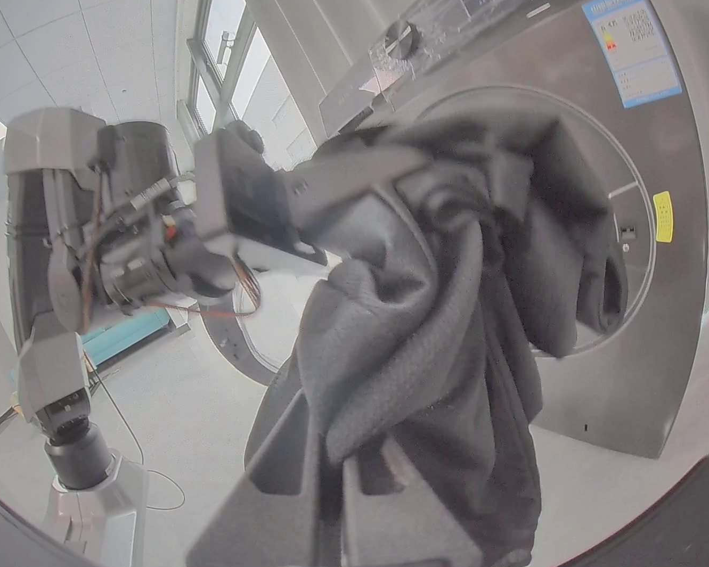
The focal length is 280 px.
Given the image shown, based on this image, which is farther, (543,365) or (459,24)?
(543,365)

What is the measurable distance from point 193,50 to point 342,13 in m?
2.556

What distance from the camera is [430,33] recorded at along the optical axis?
26.7cm

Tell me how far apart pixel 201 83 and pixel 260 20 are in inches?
91.37

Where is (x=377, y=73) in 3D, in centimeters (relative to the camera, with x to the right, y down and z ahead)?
(4.4, -33.7, 36.9)

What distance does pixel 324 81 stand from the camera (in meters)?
0.944

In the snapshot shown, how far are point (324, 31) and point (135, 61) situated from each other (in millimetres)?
2702

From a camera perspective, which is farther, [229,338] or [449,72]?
[229,338]

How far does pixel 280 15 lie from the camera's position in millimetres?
844

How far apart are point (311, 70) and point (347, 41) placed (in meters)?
0.246

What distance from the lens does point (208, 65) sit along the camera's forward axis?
2.067 metres

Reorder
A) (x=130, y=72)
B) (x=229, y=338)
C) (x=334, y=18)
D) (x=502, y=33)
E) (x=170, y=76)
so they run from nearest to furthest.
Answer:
(x=502, y=33) < (x=229, y=338) < (x=334, y=18) < (x=130, y=72) < (x=170, y=76)

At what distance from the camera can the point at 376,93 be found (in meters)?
0.394

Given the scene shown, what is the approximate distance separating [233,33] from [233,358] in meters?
2.438

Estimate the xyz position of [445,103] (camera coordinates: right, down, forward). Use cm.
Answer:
(13.3, -24.8, 33.0)

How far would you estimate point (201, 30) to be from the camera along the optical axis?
1791 millimetres

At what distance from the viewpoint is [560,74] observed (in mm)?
204

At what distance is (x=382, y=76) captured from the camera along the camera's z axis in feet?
1.191

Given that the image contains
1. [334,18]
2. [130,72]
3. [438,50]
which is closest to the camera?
[438,50]

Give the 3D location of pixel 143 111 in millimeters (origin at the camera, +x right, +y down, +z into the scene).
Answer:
(-2830, -2237, 2617)

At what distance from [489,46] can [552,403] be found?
0.600m

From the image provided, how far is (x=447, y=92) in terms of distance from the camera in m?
0.316

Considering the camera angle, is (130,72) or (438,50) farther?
(130,72)
